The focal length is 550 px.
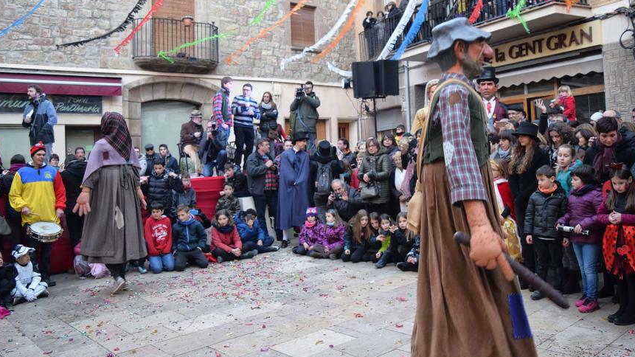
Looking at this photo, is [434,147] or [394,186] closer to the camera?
[434,147]

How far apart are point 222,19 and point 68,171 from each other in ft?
37.3

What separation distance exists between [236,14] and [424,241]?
17.5 metres

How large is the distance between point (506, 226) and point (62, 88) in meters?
14.1

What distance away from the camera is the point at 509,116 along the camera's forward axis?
8683 mm

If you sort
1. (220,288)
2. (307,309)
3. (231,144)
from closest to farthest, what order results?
(307,309) < (220,288) < (231,144)

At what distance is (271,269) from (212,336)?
320 centimetres

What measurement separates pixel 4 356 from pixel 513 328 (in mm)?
4295

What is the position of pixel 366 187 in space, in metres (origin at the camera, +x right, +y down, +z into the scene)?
(0.80, 0.15, 8.91)

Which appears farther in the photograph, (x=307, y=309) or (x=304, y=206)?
(x=304, y=206)

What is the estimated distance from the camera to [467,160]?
8.30 ft

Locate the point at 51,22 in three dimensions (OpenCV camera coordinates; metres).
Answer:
(-7.63, -4.48, 15.89)

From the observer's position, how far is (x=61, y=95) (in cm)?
1609

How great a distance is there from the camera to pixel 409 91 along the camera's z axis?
18.1 metres

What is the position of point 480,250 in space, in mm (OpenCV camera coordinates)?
(694, 306, 2338)

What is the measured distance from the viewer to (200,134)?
40.6 ft

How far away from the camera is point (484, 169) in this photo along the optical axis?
9.16 ft

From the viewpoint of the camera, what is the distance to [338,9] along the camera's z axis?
2155cm

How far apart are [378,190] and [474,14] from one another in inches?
245

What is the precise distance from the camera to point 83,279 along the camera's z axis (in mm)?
8150

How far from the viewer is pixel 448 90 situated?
8.77ft

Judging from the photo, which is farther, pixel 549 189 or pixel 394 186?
pixel 394 186

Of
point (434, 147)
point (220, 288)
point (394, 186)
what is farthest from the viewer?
point (394, 186)
